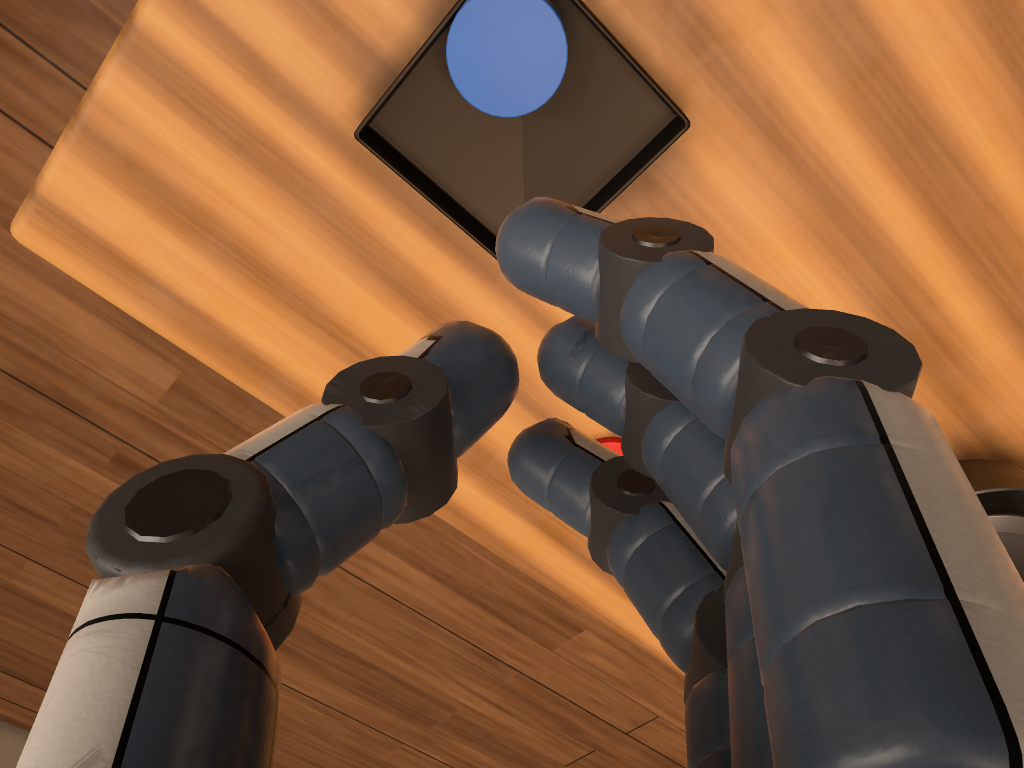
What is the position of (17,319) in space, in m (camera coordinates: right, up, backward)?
(-0.979, 0.128, -1.461)

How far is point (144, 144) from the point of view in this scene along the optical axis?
0.462 metres

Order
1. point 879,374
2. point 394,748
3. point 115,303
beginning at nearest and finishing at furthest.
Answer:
point 879,374 → point 115,303 → point 394,748

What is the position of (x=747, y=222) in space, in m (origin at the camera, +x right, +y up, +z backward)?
(0.155, 0.106, -0.484)

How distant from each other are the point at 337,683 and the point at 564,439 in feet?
7.284

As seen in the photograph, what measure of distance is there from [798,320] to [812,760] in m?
0.049

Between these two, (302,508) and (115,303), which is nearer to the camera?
(302,508)

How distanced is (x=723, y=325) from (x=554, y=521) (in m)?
0.569

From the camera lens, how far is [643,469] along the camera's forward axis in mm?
120

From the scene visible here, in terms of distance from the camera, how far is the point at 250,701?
7.5 cm

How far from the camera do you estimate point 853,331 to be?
79 millimetres

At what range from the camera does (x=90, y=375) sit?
1.534m

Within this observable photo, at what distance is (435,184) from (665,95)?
5.89 inches

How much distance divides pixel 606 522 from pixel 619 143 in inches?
14.63

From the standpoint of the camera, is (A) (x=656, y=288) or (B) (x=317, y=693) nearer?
(A) (x=656, y=288)

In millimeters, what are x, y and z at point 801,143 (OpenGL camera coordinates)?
(179, 148, -455)

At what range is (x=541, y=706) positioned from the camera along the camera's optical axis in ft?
7.131

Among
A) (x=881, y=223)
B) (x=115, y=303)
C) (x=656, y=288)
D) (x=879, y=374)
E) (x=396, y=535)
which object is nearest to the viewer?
(x=879, y=374)

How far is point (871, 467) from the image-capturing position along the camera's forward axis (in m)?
0.060

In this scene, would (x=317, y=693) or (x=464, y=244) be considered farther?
(x=317, y=693)

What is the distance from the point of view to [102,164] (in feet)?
1.542

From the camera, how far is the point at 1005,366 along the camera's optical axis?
54.4cm

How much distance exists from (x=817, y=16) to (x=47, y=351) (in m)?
1.565
